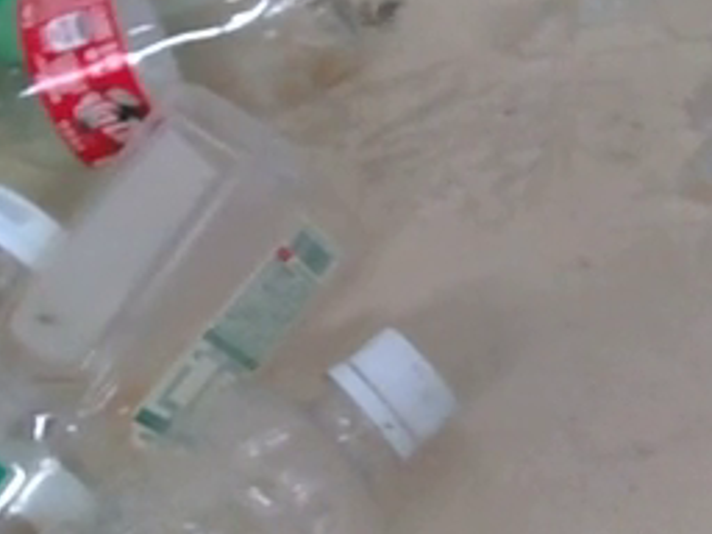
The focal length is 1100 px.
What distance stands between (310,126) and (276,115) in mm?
13

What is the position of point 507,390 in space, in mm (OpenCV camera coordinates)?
(45, 36, 317)

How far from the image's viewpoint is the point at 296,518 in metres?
0.271

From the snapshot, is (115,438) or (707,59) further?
(707,59)

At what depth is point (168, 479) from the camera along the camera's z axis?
27.4 centimetres

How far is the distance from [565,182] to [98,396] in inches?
6.17

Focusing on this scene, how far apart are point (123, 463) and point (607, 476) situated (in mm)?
131

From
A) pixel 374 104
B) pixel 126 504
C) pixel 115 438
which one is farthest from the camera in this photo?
pixel 374 104

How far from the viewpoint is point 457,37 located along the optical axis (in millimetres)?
386

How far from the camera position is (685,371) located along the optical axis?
1.003 ft

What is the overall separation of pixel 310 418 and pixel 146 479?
0.143 feet

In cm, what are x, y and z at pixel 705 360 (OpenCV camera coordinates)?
(10.0, 2.7, 30.6)

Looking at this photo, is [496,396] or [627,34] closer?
[496,396]

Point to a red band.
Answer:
[79, 62]

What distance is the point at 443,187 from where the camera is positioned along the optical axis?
0.358 m

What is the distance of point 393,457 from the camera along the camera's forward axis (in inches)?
11.07

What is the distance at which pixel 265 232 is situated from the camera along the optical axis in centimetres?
29.7

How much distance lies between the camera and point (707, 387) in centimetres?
30.2
